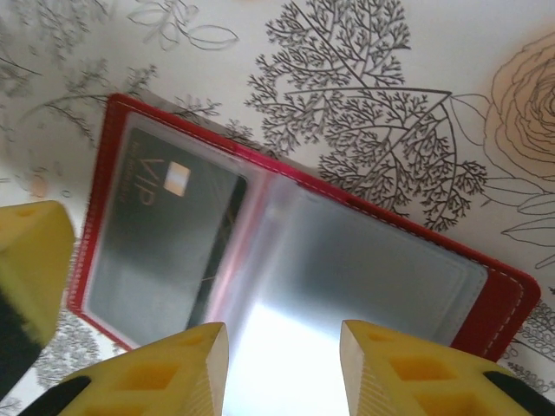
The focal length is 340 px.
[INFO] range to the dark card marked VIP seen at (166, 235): 5.1 in
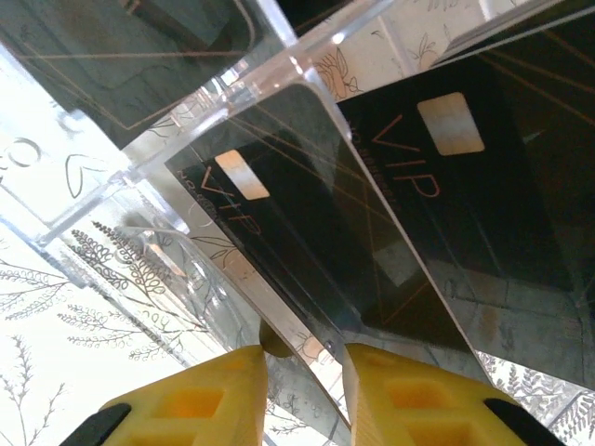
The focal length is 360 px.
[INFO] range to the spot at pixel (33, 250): 3.9 in
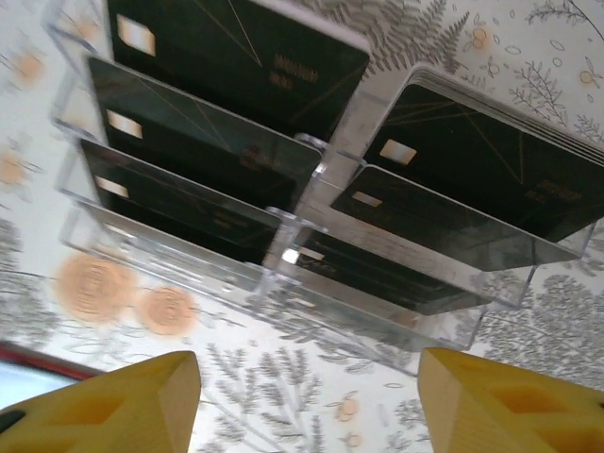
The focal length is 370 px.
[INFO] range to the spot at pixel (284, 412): 8.4 in
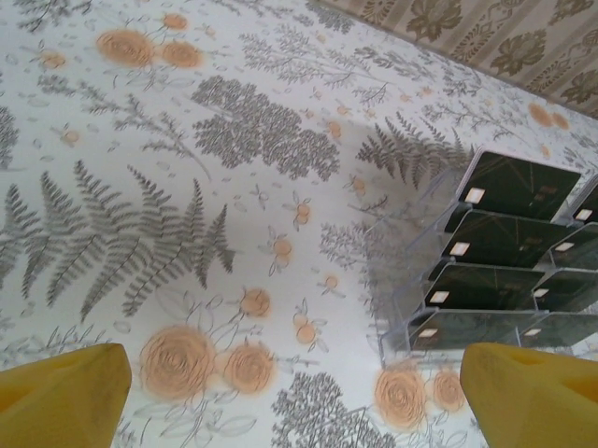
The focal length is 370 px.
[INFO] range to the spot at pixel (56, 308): 7.6 in
